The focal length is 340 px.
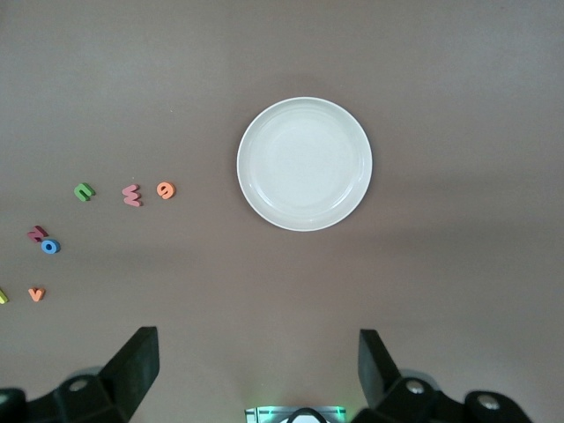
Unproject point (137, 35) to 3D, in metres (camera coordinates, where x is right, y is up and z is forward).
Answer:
(-0.209, 0.252, 0.479)

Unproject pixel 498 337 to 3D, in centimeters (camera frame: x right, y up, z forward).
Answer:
(38.3, -22.3, 60.5)

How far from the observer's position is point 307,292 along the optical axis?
0.590 meters

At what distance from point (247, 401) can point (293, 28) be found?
0.662m

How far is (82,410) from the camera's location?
0.313 feet

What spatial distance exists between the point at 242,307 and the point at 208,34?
439 millimetres

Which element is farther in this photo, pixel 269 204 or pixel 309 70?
pixel 269 204

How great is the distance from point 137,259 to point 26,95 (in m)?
0.300

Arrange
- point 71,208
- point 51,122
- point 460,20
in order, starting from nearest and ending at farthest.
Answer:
point 460,20 → point 51,122 → point 71,208

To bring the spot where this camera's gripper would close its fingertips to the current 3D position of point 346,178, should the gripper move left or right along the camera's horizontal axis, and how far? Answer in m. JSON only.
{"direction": "right", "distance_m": 0.106}

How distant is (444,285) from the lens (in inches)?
22.77

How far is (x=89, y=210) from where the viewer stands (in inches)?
21.96

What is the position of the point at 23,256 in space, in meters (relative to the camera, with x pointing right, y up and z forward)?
(-0.453, -0.075, 0.586)

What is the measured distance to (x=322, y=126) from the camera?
503mm

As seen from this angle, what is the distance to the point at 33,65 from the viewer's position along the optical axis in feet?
1.624

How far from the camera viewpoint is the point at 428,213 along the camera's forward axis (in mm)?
542

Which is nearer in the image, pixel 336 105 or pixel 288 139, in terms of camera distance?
pixel 336 105

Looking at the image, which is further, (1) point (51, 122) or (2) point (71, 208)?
(2) point (71, 208)

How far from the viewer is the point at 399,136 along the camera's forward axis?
1.669 ft

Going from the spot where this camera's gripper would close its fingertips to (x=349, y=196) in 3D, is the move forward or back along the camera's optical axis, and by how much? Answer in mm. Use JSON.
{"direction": "forward", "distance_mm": 361}

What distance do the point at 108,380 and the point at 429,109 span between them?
514mm

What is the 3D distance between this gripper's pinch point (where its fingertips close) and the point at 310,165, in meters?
0.385

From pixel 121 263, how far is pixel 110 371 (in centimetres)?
52.2

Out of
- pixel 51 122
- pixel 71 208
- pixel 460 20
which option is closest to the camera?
pixel 460 20

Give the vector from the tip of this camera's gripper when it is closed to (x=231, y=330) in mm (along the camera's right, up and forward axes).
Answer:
(-85, -155, 455)

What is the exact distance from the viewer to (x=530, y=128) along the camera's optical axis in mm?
500

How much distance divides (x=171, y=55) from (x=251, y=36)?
119 mm
